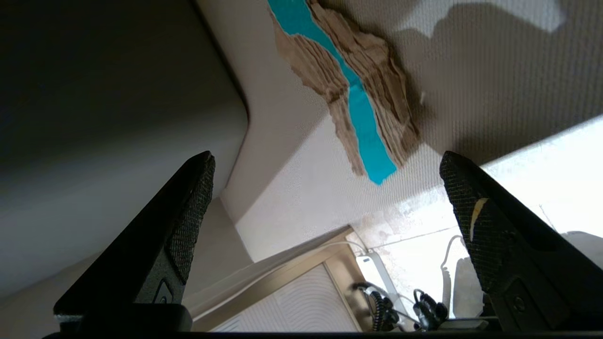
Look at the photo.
the spot at pixel column 20, row 169 depth (from camera):
19.5 cm.
far object the spot at pixel column 74, row 98 vs the spot at pixel column 256, row 157:
The spot at pixel column 256, row 157.
depth of the spot at pixel column 381, row 41:
14.4 cm.
